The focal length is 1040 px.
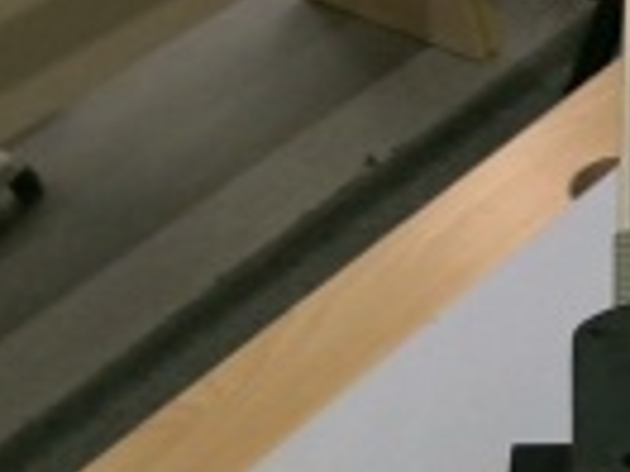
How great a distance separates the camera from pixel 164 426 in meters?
0.561

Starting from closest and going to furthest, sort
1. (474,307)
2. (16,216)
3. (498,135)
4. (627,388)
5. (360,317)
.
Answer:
(627,388), (474,307), (360,317), (498,135), (16,216)

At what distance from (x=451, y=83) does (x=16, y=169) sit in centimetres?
74.9

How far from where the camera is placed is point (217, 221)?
1748 mm

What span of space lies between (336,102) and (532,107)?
369mm

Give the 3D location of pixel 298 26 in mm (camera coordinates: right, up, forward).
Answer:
(-21, 413, 2166)

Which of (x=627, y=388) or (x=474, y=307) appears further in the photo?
(x=474, y=307)

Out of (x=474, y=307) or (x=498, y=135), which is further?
(x=498, y=135)

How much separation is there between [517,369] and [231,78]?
5.497 ft

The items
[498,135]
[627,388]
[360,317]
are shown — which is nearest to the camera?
[627,388]

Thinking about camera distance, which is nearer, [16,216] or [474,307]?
[474,307]

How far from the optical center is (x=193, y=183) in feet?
6.100

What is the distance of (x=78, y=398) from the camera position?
5.068 ft

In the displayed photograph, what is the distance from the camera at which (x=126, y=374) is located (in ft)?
5.064

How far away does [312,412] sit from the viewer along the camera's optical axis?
52.9cm

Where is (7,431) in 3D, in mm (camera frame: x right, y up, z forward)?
(-408, -272, 1541)

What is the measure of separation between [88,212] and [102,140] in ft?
0.720

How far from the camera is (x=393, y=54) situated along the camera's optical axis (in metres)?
1.961

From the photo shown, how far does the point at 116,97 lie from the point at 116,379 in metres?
0.796

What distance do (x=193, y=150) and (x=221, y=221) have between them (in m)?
0.241

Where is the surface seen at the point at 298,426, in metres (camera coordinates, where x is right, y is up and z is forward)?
(-0.007, -0.095, 0.525)

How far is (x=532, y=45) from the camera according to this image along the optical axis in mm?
1840

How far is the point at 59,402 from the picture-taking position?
60.92 inches
